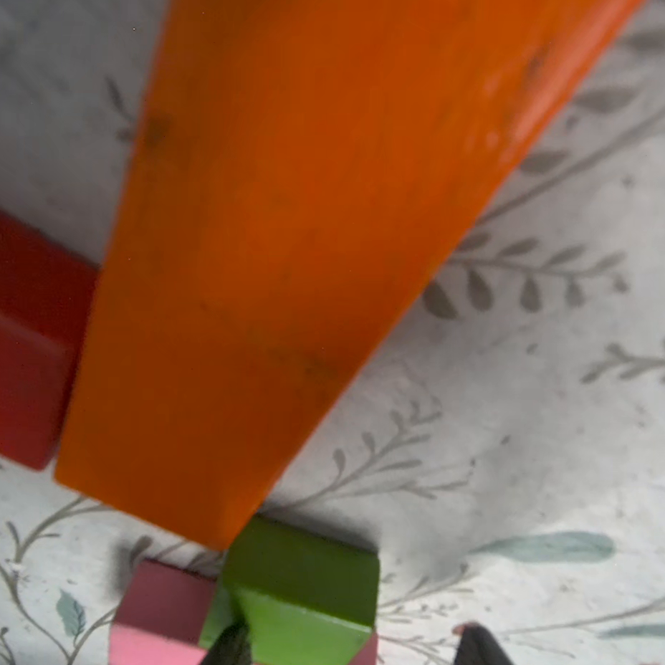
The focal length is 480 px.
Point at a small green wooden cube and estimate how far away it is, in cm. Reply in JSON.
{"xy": [299, 584], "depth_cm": 9.1}
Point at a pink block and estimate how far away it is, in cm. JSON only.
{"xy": [156, 628], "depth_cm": 10.6}
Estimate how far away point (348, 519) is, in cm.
9.5
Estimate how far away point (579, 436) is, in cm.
7.6
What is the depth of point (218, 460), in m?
0.067
